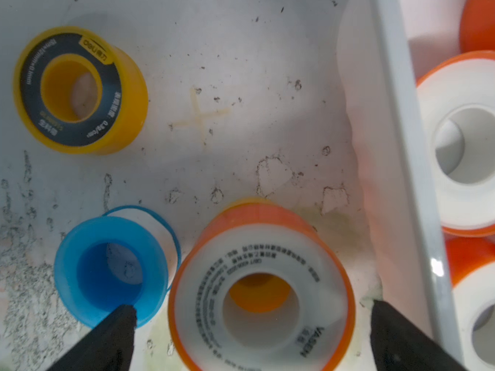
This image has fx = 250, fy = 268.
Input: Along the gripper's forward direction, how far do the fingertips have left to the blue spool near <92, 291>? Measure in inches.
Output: 0.8 inches
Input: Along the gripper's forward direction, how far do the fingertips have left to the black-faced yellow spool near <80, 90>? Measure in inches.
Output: 2.7 inches
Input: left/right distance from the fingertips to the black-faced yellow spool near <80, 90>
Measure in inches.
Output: 3.5 inches to the left
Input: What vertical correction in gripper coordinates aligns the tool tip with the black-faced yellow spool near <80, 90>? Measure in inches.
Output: 2.5 inches up
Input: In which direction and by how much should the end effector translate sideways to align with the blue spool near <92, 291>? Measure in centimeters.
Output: 7.8 centimeters to the left
